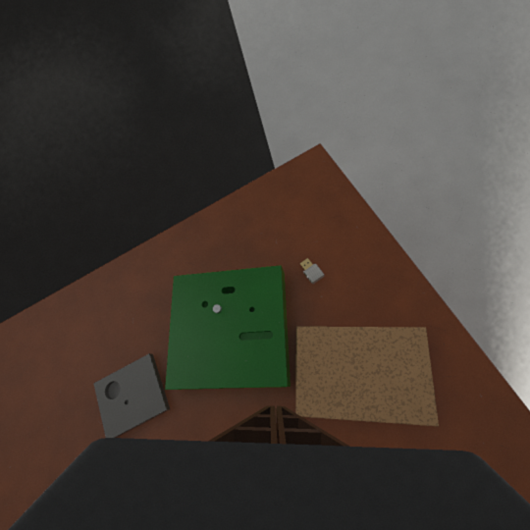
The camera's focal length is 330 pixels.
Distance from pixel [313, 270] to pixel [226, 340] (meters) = 0.13
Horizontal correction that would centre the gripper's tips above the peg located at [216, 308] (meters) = 0.14
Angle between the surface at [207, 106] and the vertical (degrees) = 0
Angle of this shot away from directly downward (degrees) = 23
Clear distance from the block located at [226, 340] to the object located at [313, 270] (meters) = 0.02
